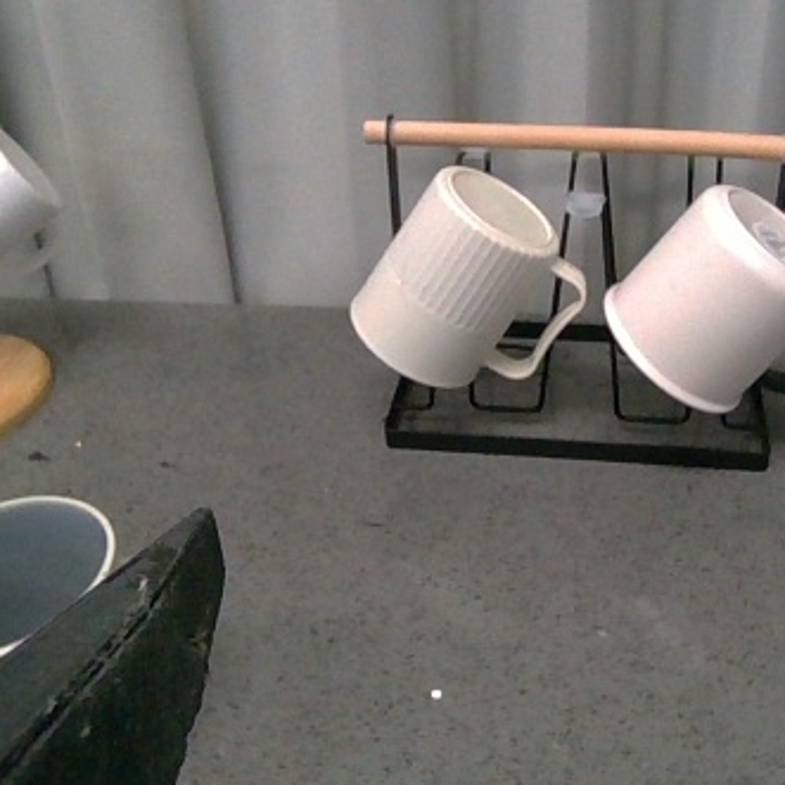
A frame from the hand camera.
In this image, the cup at (435,309) sits on the gripper's left.
The image puts the cup at (435,309) at a depth of 49 centimeters.
